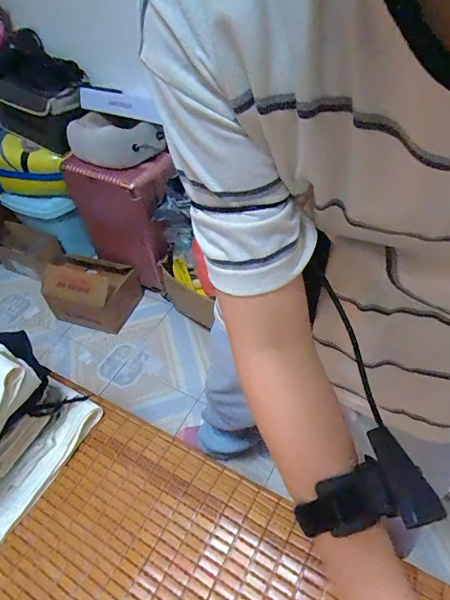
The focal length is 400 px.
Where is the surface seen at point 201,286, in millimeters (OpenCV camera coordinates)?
(-76, -46, 1330)

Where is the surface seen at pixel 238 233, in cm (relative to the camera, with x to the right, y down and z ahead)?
(0.9, -4.5, 26.8)

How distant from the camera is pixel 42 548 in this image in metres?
0.58

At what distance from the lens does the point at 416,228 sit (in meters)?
0.26

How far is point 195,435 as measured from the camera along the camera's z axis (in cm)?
117.5

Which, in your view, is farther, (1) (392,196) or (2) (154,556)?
(2) (154,556)

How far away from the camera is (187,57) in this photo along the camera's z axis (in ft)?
0.70

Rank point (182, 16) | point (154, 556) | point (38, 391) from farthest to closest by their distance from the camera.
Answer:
1. point (38, 391)
2. point (154, 556)
3. point (182, 16)

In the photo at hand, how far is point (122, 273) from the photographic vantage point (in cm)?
148.1

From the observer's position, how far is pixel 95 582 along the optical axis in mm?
547

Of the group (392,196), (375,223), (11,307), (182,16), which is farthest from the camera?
(11,307)

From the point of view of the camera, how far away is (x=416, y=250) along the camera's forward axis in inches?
11.75

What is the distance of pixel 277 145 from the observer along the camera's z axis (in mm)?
235

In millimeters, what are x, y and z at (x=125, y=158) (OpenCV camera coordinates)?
(-303, -431, 1225)

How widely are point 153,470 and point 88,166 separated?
974 millimetres

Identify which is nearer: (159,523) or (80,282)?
(159,523)

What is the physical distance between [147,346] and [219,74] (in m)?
1.32

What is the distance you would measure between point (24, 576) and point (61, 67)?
4.622 feet

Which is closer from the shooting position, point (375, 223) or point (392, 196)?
point (392, 196)

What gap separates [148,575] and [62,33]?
1.58m

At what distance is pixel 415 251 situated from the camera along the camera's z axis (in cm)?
30.0

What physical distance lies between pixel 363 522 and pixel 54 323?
152.2 cm

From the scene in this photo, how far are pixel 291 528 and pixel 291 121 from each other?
0.55 m
